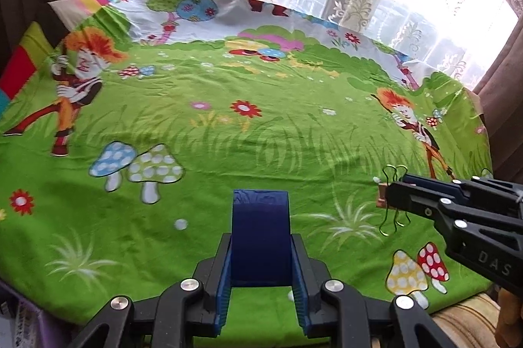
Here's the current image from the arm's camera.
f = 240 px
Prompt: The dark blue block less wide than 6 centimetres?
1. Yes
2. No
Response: 1

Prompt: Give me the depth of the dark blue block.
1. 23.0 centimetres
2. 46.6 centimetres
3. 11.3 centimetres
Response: 3

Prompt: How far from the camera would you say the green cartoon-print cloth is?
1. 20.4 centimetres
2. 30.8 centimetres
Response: 1

